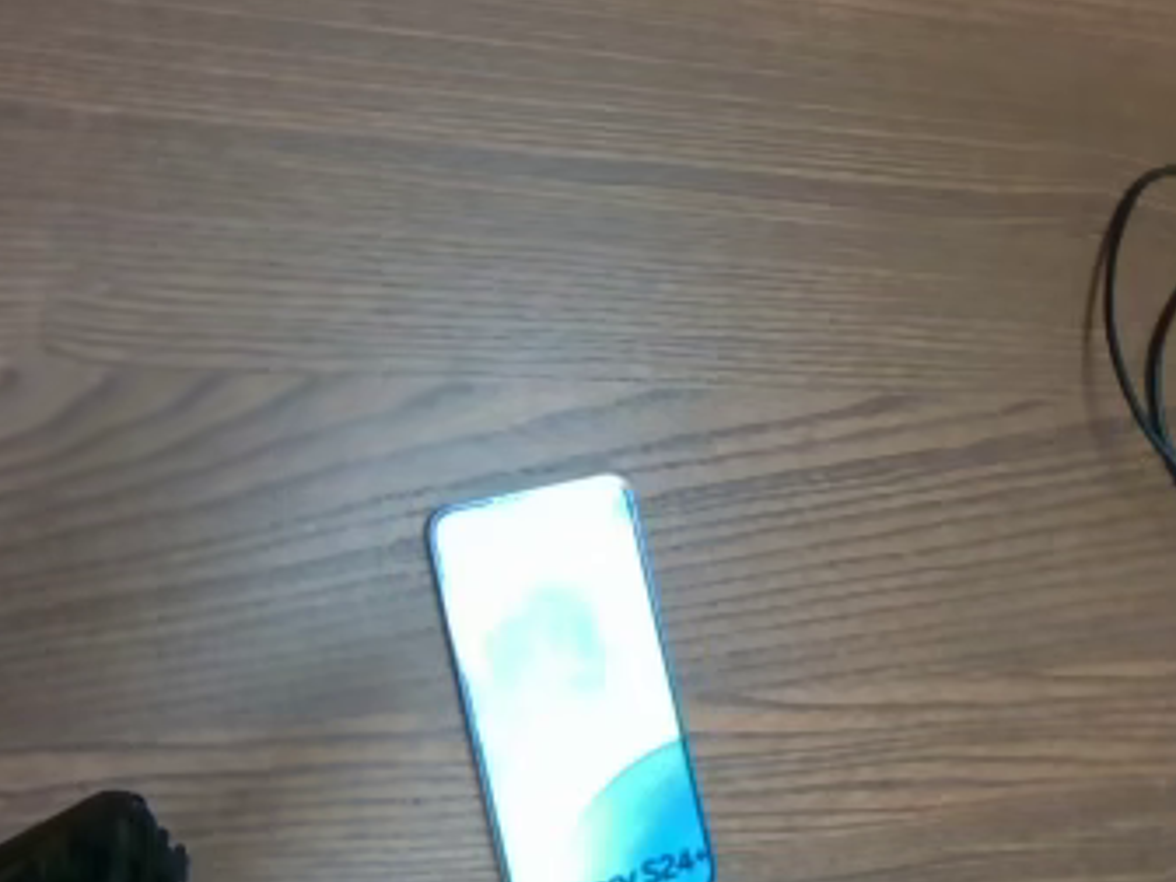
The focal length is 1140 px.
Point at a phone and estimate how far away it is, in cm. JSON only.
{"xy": [533, 551], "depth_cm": 41.2}
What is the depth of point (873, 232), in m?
0.498
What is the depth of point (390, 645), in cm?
39.8
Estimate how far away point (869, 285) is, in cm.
49.3
